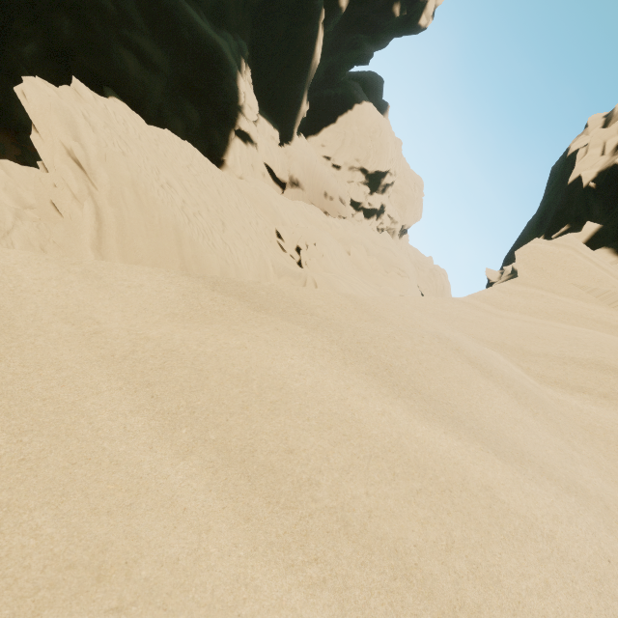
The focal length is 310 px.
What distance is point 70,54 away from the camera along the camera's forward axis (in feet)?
45.1

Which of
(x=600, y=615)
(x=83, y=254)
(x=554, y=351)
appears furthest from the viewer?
(x=83, y=254)

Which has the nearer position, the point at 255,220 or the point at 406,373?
the point at 406,373

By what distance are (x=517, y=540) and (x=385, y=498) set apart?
552 millimetres

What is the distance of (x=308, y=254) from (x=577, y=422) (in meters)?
14.7

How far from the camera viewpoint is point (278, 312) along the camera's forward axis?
1.91m

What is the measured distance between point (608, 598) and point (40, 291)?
110 inches

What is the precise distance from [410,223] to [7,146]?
74.1 m

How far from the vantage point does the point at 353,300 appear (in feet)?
7.72

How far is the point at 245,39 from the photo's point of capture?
26344 millimetres

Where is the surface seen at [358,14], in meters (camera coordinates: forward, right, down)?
(37.12, 5.97, -35.44)

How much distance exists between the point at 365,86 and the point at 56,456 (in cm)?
7000

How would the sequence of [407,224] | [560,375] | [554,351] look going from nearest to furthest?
[560,375], [554,351], [407,224]

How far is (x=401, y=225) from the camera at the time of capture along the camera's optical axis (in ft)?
239

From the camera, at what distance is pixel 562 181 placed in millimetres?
17531

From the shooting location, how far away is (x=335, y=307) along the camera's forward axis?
219 cm

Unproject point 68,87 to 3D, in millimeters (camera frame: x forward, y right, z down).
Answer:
(9617, -7498, -6897)

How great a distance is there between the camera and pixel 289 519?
1.02 meters

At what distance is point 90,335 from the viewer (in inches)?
57.6

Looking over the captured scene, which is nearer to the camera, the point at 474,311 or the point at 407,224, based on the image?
the point at 474,311

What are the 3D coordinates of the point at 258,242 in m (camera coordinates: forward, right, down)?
(13.42, -2.20, -2.87)

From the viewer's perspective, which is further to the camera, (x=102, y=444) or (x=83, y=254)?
(x=83, y=254)

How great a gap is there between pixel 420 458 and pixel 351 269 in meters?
18.5
